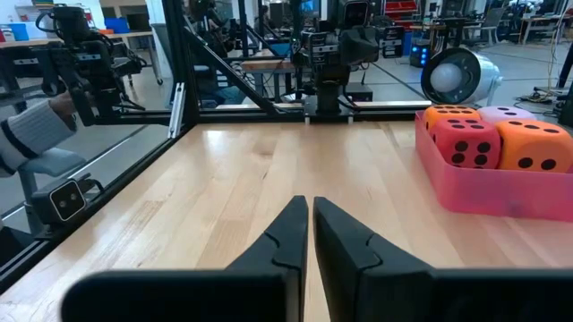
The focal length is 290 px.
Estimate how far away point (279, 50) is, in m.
2.221
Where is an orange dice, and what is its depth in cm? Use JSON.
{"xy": [439, 112], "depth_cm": 49.5}
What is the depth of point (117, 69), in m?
0.845
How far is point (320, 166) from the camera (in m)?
0.509
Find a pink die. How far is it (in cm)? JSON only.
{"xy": [494, 114], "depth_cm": 46.5}
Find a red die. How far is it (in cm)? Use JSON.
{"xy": [466, 138], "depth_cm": 40.4}
